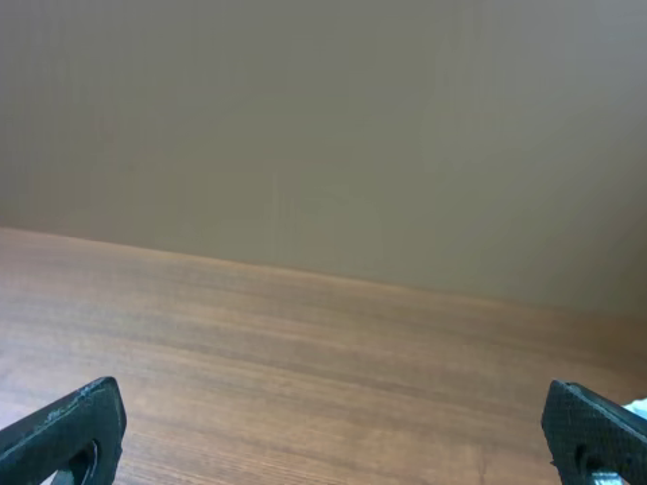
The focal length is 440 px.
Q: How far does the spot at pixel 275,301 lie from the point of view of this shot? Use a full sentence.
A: The spot at pixel 275,301 sits 58.2cm from the camera.
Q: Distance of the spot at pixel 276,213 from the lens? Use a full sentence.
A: The estimated depth of the spot at pixel 276,213 from the camera is 64.2cm.
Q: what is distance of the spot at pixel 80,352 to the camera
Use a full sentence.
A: The camera depth at the spot at pixel 80,352 is 46.5cm.
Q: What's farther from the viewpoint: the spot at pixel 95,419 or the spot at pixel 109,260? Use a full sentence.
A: Between the spot at pixel 95,419 and the spot at pixel 109,260, the one lying at greater depth is the spot at pixel 109,260.
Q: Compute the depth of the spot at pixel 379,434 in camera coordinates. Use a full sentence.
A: The camera's distance to the spot at pixel 379,434 comes out to 37.8cm.
